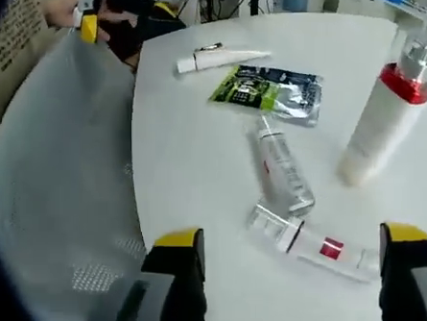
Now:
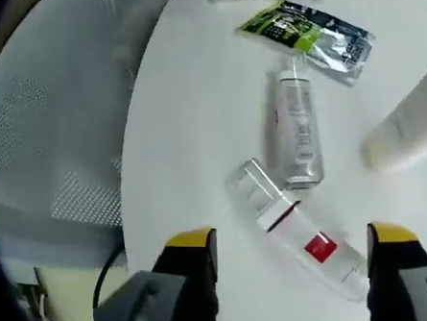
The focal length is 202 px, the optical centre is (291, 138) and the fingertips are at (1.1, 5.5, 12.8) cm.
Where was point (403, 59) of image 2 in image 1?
[350, 89]
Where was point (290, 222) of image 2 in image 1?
[301, 240]
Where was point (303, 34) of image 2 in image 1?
[264, 93]
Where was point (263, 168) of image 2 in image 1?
[268, 208]
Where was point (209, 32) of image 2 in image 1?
[184, 107]
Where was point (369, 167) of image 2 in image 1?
[349, 184]
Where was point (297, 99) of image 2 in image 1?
[277, 149]
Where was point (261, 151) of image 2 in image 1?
[261, 196]
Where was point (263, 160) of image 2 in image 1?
[266, 201]
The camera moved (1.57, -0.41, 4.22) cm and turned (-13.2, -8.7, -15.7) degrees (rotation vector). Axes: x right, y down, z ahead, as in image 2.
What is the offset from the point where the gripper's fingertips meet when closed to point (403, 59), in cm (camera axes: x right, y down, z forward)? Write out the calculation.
Same point in image 1: (350, 89)
Lens distortion: too large to triangulate
Depth by eye ≈ 24.2 cm
Right of the camera ≈ 16.0 cm
Down from the camera ≈ -11.4 cm
From the fingertips = (right, down, depth) - fingertips = (16.0, -11.4, 24.2) - (1.1, 5.5, 12.8) = (14.9, -16.9, 11.4) cm
Between the fingers? no
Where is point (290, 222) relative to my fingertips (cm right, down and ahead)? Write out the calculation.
Same point in image 1: (301, 240)
Lens distortion: too large to triangulate
Depth by eye ≈ 11.0 cm
Right of the camera ≈ -0.1 cm
Down from the camera ≈ 4.8 cm
From the fingertips = (right, down, depth) - fingertips = (-0.1, 4.8, 11.0) - (1.1, 5.5, 12.8) = (-1.2, -0.7, -1.8) cm
Between the fingers? yes
